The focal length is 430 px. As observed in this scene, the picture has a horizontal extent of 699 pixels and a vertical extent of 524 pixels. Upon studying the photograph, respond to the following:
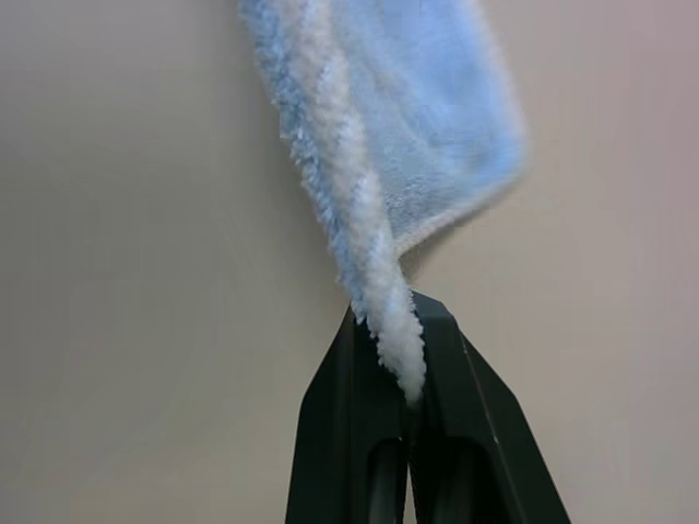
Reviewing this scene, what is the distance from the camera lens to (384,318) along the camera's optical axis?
0.07 meters

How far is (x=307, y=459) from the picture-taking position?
0.06 meters

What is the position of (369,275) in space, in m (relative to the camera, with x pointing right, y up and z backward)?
(0.004, -0.002, -0.069)

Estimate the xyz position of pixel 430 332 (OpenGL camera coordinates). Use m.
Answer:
(0.014, -0.011, -0.068)

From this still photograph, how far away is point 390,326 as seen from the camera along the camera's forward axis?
6.6cm

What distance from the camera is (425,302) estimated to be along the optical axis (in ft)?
0.24

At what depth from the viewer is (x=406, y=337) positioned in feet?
0.22

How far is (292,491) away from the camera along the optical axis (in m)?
0.06

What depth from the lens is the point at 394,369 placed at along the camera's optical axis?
0.07 m

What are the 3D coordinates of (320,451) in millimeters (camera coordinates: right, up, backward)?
(-3, -25, -57)

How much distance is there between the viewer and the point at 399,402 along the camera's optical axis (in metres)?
0.06

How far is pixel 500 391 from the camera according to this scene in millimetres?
65
